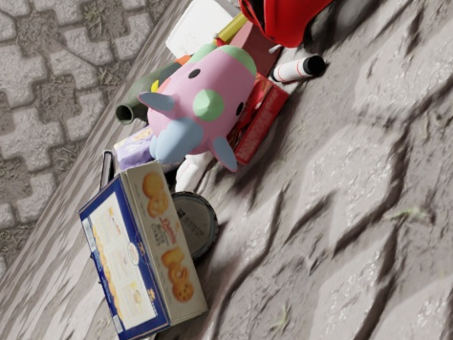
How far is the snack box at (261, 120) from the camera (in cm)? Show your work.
Endpoints: (279, 86), (236, 161)
True size ≈ 9.7 cm
Size in the image = √((279 - 236)² + (161 - 86)²) = 86 px
Focal length ≈ 880 px
Depth = focal length × true size / size in the image = 880 × 9.7 / 86 = 99.3 cm
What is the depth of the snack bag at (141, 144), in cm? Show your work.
Endpoints: (115, 160), (180, 161)
True size ≈ 9.3 cm
Size in the image = √((180 - 115)² + (161 - 160)²) = 65 px
Depth = focal length × true size / size in the image = 880 × 9.3 / 65 = 125.9 cm
